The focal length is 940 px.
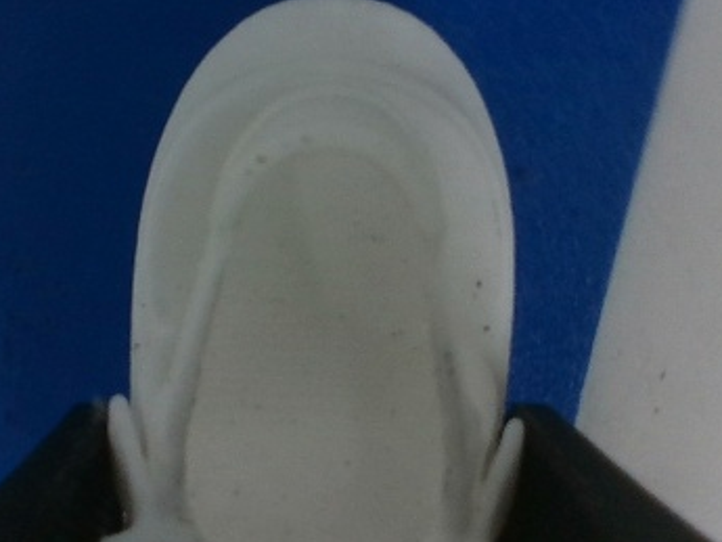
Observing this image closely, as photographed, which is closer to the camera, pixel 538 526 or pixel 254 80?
pixel 538 526

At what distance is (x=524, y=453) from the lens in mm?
111

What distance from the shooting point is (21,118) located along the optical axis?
0.14m

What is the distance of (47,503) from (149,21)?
7.2 centimetres

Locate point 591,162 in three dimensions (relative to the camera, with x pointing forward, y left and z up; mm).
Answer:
(140, -32, 16)

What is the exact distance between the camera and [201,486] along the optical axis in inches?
5.34

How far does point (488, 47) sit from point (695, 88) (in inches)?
1.14

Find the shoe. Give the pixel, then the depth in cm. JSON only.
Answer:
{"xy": [312, 308], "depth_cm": 13.9}

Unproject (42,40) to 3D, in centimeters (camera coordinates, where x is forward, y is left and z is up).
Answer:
(13.2, 4.6, 3.3)

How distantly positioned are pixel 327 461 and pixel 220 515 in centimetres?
1.8

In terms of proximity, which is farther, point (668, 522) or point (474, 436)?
point (474, 436)

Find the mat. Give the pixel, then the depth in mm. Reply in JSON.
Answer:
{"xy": [42, 118], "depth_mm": 135}

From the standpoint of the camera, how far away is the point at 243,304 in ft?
0.45

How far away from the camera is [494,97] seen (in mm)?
137

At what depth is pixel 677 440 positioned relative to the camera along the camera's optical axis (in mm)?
153

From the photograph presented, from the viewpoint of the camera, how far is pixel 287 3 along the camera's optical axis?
0.13m

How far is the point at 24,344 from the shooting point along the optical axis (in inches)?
5.71

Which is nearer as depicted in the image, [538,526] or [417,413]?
[538,526]

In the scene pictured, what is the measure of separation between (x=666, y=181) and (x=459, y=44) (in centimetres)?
3.5
